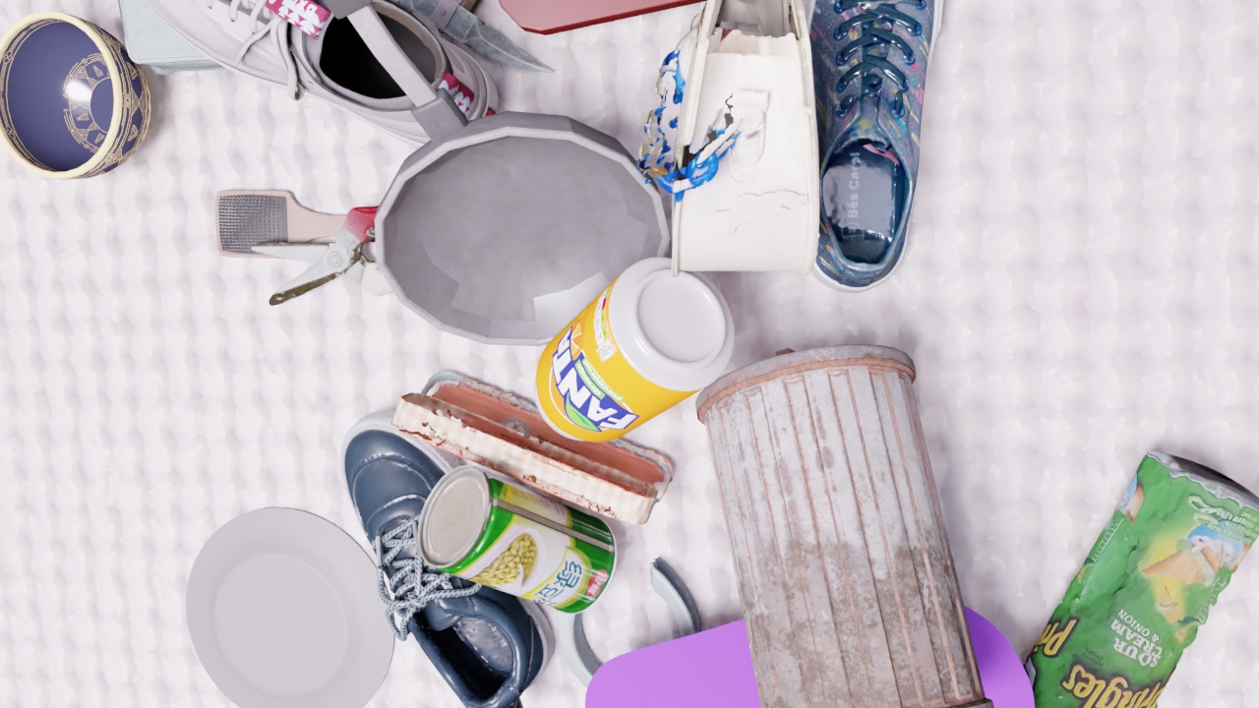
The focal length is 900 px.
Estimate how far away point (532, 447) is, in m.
0.586
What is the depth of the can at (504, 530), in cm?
58.6
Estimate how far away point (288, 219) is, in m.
0.648
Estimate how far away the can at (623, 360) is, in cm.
54.8
